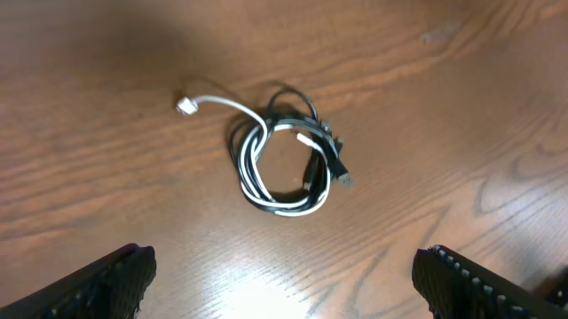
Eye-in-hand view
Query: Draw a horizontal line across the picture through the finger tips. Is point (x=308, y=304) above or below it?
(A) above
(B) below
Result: (B) below
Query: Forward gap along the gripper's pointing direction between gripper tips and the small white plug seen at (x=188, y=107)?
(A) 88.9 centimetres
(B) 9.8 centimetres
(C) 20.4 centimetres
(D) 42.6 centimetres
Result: (C) 20.4 centimetres
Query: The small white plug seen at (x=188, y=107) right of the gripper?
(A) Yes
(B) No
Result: (B) No
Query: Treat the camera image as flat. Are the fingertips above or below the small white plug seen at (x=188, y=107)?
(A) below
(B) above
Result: (A) below
